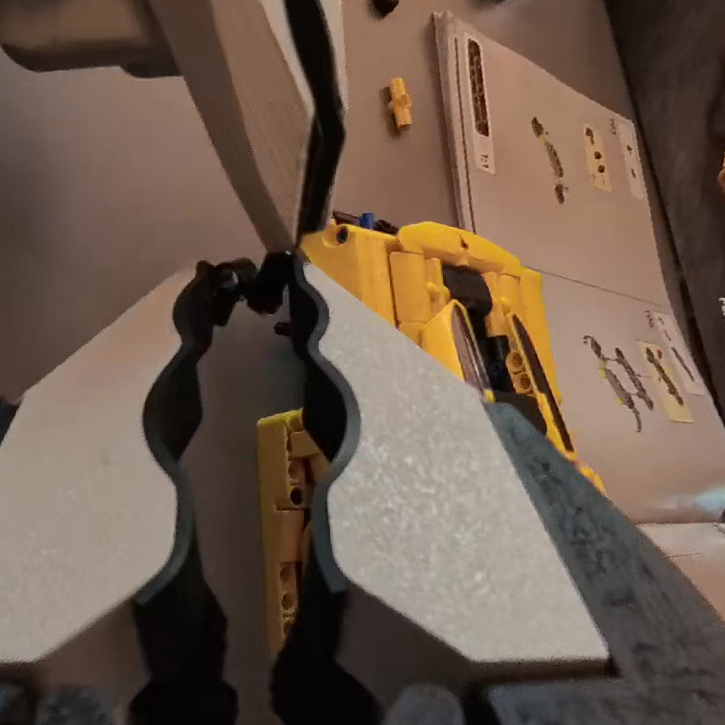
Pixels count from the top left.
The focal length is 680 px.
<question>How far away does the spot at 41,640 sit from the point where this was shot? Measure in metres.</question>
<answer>0.062 m</answer>
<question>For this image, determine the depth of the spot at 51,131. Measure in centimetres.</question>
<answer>20.2 cm</answer>
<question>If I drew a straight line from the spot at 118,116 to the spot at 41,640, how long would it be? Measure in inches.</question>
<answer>7.9 in</answer>
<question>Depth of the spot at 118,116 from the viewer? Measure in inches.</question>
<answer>8.7 in</answer>
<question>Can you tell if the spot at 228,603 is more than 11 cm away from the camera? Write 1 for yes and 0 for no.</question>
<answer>1</answer>
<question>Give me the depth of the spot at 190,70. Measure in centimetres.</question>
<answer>11.1 cm</answer>
